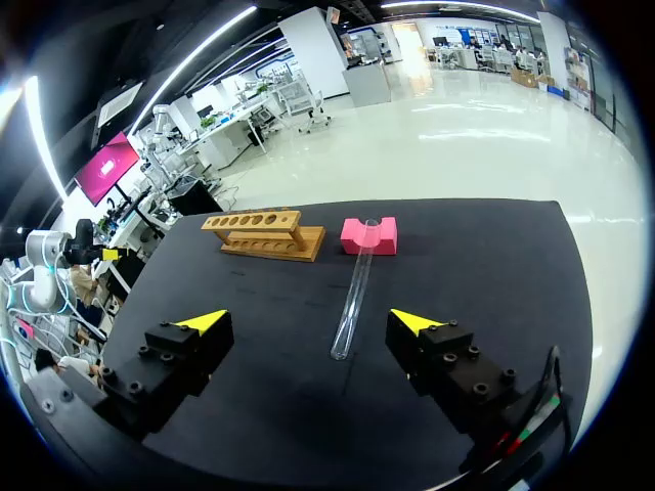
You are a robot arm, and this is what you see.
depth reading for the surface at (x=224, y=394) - 24.1 cm
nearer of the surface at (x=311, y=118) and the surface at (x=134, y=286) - The surface at (x=134, y=286)
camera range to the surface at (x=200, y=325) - 8.2 cm
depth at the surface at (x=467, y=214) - 29.5 cm
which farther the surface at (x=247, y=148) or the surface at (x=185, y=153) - The surface at (x=247, y=148)
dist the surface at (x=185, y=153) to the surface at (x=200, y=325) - 443.7 cm
